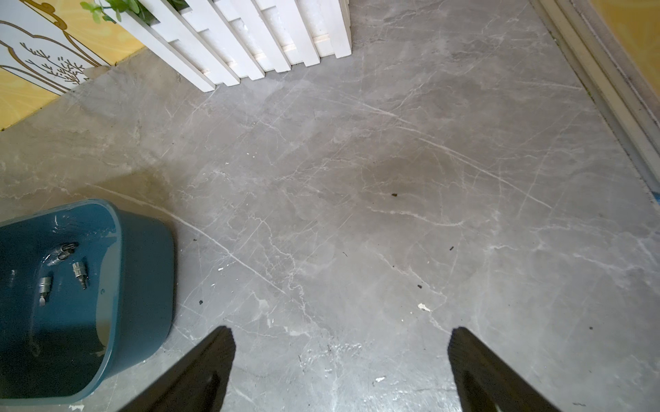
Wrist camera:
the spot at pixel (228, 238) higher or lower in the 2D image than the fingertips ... Higher.
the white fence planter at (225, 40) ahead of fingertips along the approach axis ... 225 mm.
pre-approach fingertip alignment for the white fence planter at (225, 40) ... 119 mm to the left and 124 mm up.
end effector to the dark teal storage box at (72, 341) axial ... 120 mm.
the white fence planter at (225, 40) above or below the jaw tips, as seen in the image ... Above.
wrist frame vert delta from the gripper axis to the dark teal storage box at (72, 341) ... 176 mm down.
